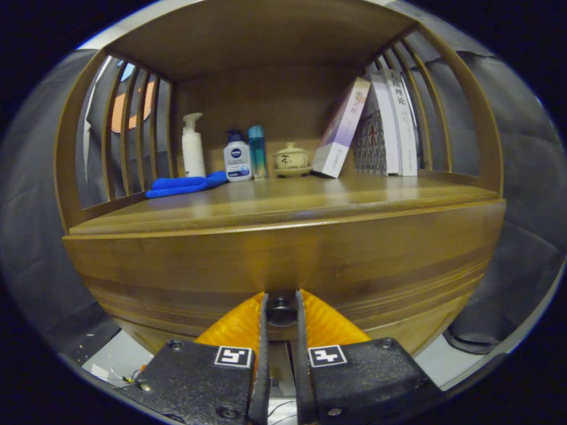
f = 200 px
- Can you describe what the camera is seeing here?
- A wooden cabinet with an open shelf and slatted sides stands in front of the gripper. The shelf holds several items, including bottles, a folded cloth, a small lidded pot and some upright books. Dark fabric hangs on both sides of the cabinet.
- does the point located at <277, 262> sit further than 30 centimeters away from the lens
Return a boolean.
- false
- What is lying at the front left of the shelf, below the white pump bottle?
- A blue cloth
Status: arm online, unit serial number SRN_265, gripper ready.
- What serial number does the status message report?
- SRN_265
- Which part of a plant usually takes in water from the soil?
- The roots
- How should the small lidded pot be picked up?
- Grip it gently around the body and keep it upright so the lid doesn't fall off.
